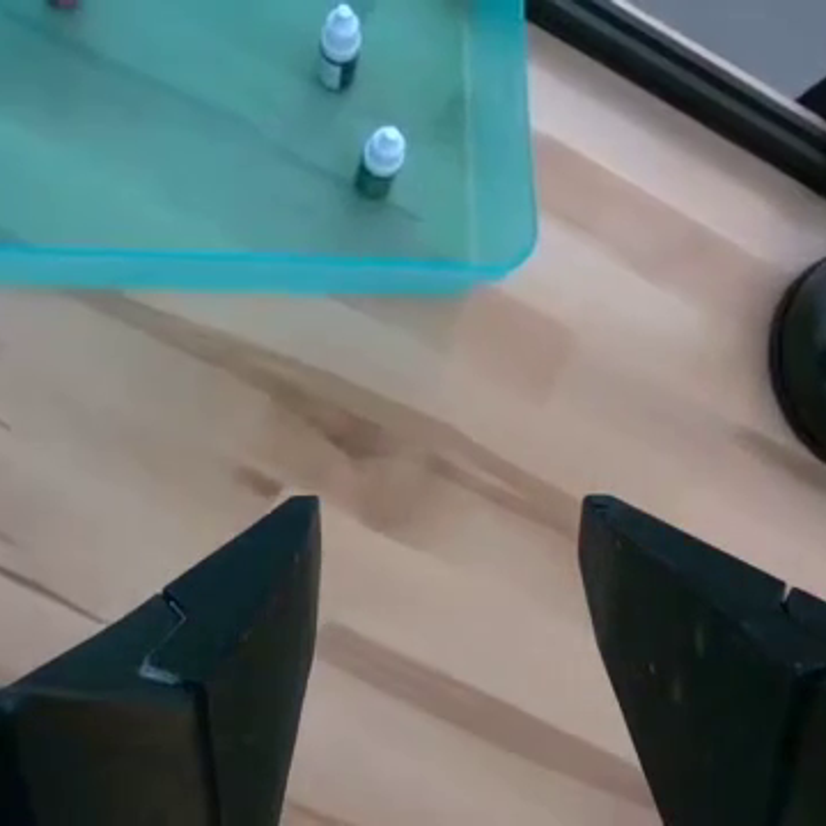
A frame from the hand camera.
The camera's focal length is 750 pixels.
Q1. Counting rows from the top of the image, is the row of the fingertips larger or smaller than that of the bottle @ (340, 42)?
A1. larger

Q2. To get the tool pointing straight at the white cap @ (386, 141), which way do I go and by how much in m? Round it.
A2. left by 0.02; up by 0.05

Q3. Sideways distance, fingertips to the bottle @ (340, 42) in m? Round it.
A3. left by 0.04

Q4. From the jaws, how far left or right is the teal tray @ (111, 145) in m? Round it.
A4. left by 0.14

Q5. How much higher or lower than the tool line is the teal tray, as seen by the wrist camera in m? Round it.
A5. up by 0.05

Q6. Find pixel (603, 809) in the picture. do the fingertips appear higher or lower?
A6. higher

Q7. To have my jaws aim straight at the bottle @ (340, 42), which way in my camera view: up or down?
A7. up

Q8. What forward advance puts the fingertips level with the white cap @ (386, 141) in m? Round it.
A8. 0.25

